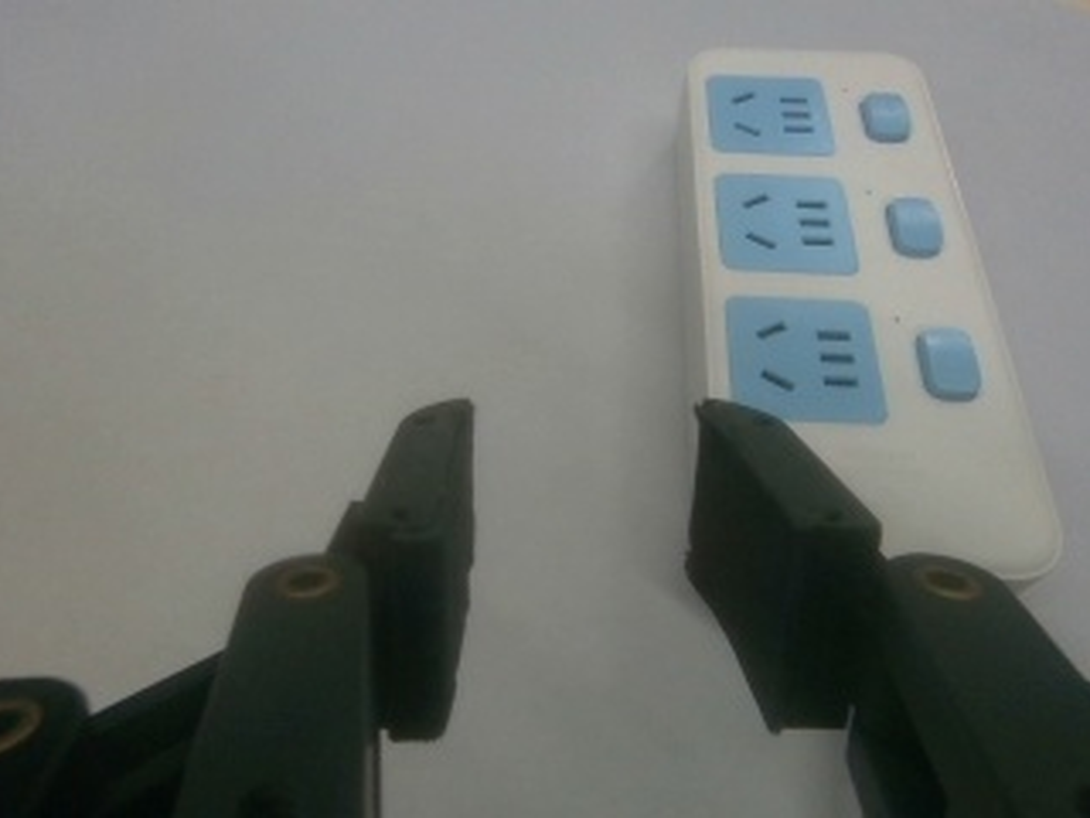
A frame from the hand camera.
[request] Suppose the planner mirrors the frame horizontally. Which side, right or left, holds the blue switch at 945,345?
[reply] left
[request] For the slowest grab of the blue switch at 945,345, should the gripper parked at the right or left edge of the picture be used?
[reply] left
